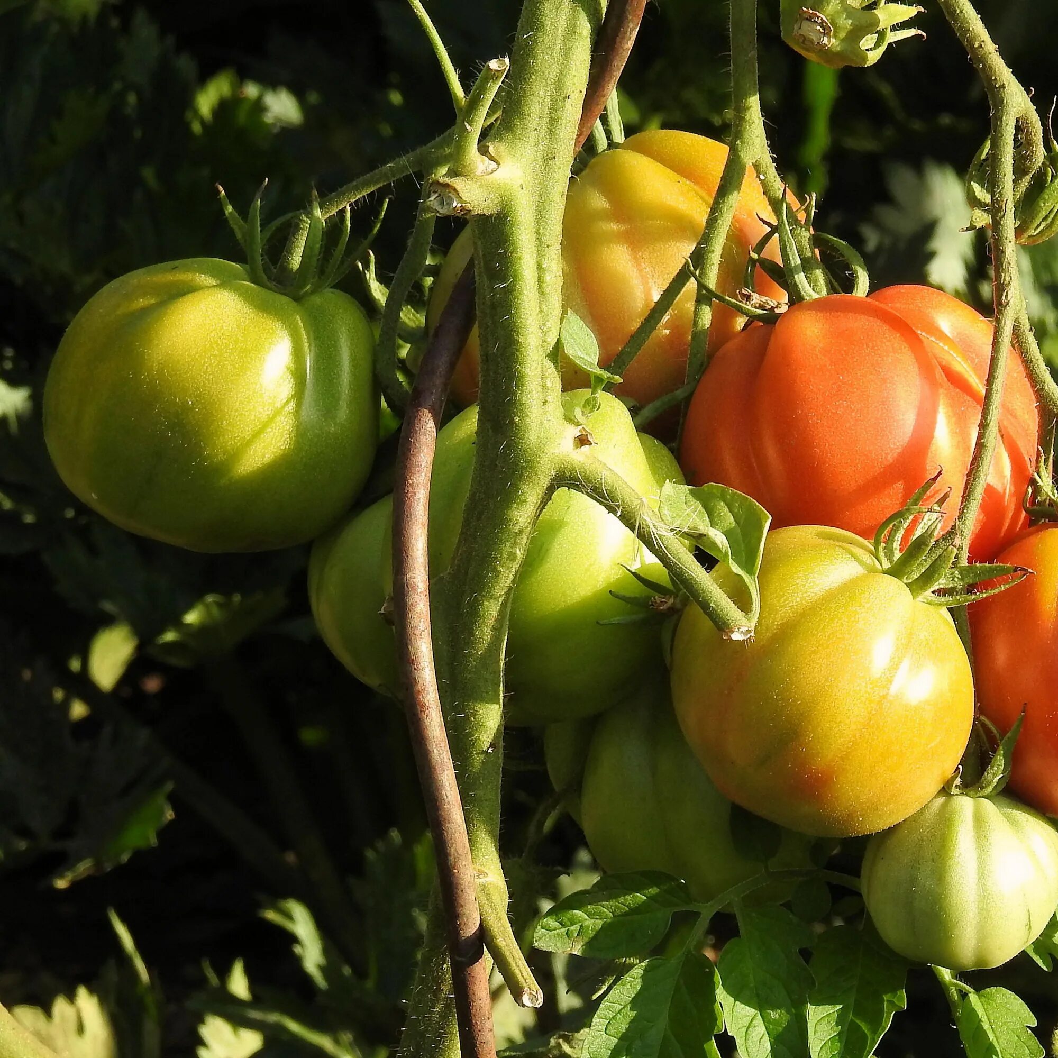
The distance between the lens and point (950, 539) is 0.475 m.
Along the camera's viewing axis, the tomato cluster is 0.471 m out.
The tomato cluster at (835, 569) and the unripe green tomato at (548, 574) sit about 0.065 m from each other.
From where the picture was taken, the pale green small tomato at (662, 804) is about 0.504 m away.
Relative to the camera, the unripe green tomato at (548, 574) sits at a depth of 0.487 m.
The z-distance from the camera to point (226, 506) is 0.511 m.
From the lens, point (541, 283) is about 0.470 m away.
